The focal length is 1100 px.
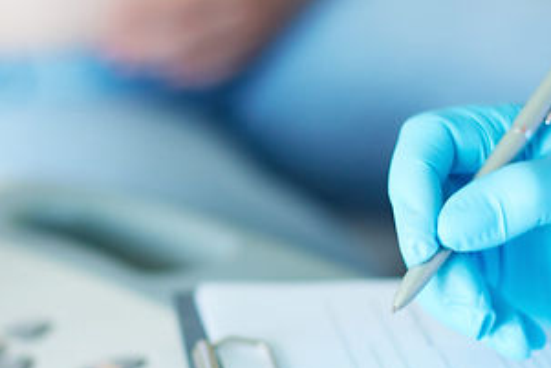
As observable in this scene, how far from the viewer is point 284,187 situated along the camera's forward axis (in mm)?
904

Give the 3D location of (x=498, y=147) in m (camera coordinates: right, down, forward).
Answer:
(0.08, -0.01, 0.42)

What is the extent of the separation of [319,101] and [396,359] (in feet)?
1.75

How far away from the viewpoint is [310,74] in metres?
0.95

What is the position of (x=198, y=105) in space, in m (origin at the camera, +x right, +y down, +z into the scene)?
(-0.07, -0.07, 0.97)

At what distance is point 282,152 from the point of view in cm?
96

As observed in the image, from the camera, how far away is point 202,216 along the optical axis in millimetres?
611

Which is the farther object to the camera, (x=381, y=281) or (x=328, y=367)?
(x=381, y=281)

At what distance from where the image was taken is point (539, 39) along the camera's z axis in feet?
2.83

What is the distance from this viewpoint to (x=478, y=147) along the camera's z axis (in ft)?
1.49

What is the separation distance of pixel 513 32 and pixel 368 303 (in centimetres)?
47

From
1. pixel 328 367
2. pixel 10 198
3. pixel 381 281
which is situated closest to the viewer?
pixel 328 367

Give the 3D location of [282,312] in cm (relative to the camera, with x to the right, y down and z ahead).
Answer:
(0, 5, 46)

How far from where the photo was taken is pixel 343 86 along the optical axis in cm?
93

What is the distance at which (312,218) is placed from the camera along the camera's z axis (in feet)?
2.43

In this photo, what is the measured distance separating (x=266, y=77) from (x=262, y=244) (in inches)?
17.0

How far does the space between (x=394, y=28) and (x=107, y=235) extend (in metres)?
0.38

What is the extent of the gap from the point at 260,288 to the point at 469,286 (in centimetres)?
11

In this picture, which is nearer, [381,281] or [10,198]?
[381,281]

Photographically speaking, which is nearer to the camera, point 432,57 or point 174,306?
point 174,306

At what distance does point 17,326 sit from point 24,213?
6.5 inches

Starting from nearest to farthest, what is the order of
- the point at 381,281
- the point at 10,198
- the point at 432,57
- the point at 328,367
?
the point at 328,367 → the point at 381,281 → the point at 10,198 → the point at 432,57

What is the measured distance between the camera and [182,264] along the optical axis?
0.61 meters
